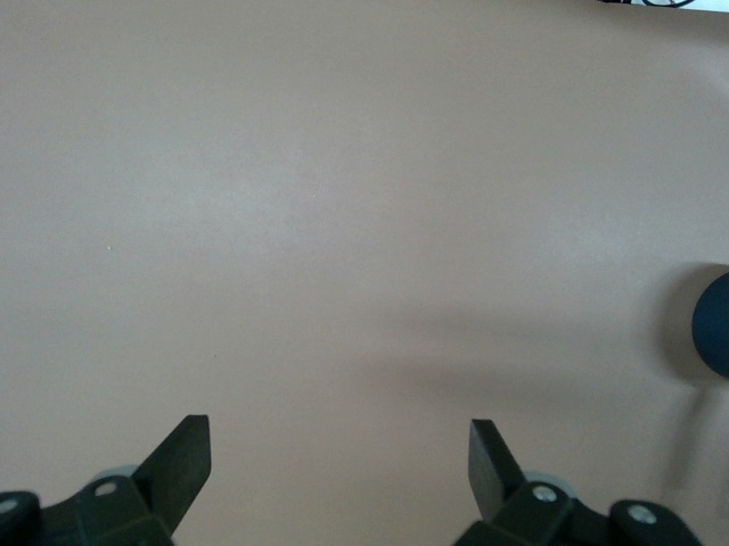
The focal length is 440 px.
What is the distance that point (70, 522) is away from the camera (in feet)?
0.327

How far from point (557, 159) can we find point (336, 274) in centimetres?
33.9

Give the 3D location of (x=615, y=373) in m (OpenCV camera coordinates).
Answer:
(0.345, 0.134, 0.611)

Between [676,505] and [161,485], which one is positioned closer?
[161,485]

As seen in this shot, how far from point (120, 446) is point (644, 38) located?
0.913 meters

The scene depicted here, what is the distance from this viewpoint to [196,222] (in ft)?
1.968

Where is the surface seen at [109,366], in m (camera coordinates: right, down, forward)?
(-0.359, 0.124, 0.609)

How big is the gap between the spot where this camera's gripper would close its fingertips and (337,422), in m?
0.471

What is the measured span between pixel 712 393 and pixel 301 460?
58.3 cm

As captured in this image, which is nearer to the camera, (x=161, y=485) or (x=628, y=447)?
(x=161, y=485)

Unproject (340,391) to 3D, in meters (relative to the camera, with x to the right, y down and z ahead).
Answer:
(-0.039, 0.158, 0.611)

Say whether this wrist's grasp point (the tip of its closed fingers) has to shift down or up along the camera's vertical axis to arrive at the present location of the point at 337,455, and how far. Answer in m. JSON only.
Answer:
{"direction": "down", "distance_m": 0.186}

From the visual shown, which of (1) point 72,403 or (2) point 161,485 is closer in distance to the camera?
(2) point 161,485

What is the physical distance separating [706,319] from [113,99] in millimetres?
843

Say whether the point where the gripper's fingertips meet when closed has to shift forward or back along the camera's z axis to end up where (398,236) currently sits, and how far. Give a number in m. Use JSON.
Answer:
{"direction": "forward", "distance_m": 0.437}

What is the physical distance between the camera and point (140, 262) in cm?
60.2

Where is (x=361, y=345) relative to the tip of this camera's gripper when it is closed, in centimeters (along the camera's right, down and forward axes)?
(0.1, 3.0, 44.4)

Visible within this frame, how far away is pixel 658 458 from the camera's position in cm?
61.6

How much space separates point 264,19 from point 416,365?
0.511 m

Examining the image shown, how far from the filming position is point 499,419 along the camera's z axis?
61.3 centimetres

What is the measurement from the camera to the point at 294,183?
1.961 ft

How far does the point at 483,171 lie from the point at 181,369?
1.628 feet

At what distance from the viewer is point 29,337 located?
0.607 m

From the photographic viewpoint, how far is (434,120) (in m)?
0.594

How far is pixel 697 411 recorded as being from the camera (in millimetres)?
613
